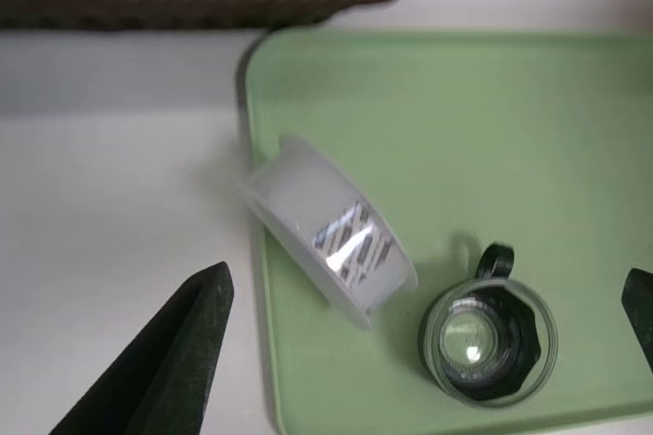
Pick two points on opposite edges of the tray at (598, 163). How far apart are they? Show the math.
True size ≈ 27.3 cm
Opposite edges: (496, 34), (542, 431)
Size in pixels = √((542 - 496)² + (431 - 34)²) = 400 px
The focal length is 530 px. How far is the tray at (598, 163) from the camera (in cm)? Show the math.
Depth = focal length · true size / size in pixels = 530 · 27.3 / 400 = 36.2 cm
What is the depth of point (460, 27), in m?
0.359
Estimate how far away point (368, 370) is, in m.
0.335
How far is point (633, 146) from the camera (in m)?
0.381
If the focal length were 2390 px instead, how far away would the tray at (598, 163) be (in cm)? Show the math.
Depth = focal length · true size / size in pixels = 2390 · 27.3 / 400 = 163.1 cm
